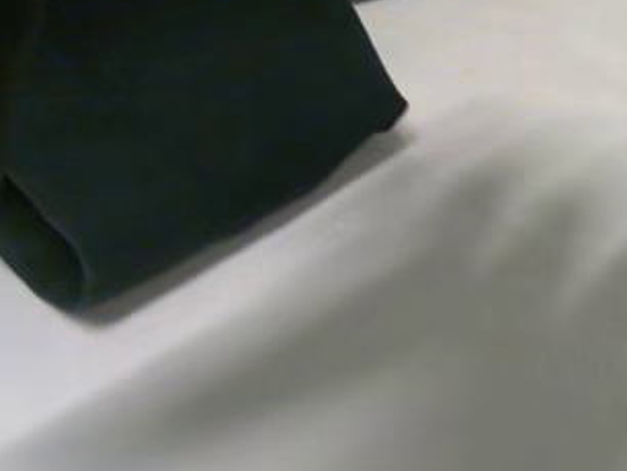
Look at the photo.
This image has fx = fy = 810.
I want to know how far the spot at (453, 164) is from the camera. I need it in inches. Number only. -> 9.4
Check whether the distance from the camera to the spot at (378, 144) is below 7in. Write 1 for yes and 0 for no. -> 0
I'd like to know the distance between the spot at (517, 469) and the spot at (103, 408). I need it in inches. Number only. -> 3.3
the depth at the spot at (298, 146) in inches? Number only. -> 8.5
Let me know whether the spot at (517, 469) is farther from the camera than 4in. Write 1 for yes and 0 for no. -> 1
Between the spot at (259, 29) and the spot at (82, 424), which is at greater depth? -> spot at (259, 29)
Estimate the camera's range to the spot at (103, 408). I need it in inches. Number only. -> 6.6
